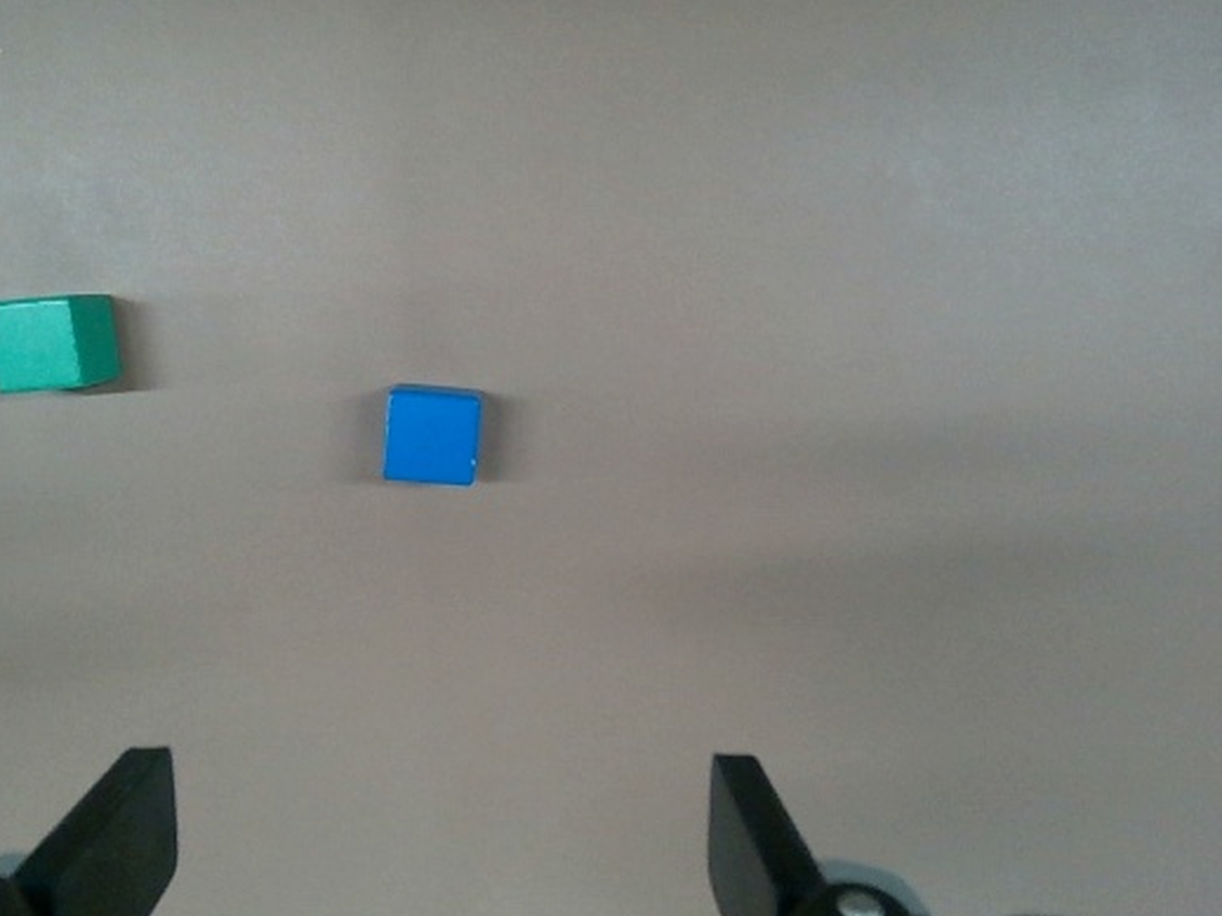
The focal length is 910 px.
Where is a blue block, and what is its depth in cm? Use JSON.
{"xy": [429, 420], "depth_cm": 49.4}
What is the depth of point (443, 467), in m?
0.497
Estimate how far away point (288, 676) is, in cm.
57.4
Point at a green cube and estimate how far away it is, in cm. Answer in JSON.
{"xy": [48, 342], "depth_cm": 49.1}
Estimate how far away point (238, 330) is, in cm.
53.8
